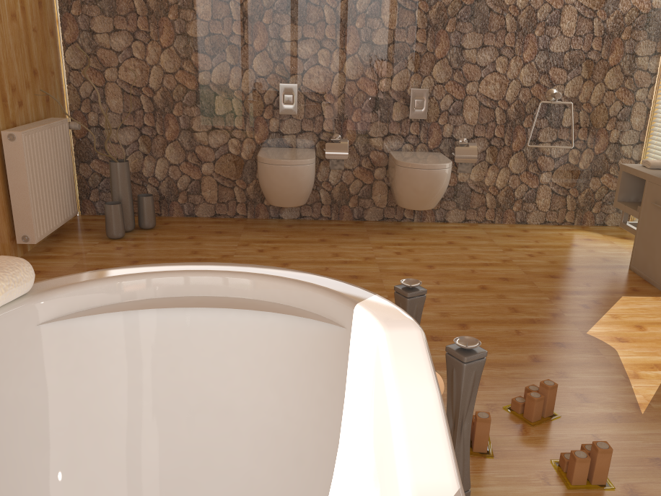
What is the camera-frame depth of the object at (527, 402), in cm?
220.2
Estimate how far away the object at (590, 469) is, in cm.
188.0
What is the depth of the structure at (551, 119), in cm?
437.5
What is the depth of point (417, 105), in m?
4.335
